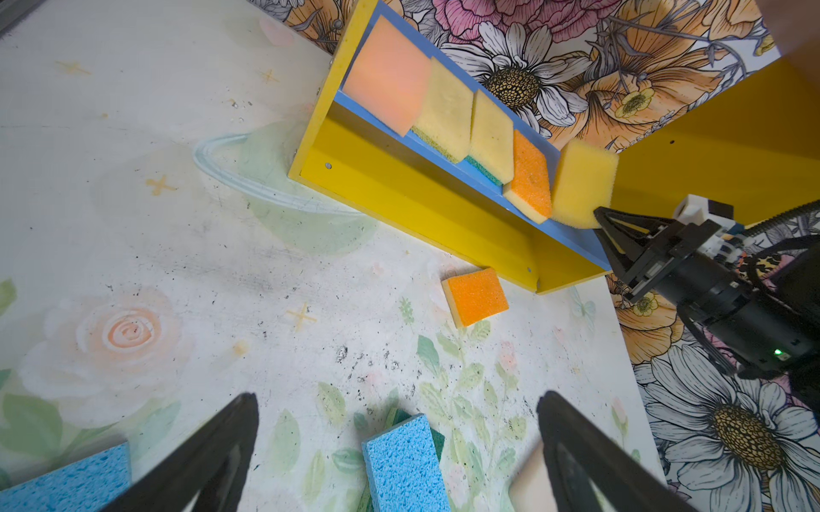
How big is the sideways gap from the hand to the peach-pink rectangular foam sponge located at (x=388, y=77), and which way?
Probably 6 millimetres left.
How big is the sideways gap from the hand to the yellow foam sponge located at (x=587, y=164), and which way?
Probably 263 millimetres right.
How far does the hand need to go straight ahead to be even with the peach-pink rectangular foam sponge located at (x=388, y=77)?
Approx. 241 millimetres.
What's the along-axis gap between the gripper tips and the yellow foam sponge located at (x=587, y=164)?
335 millimetres forward.
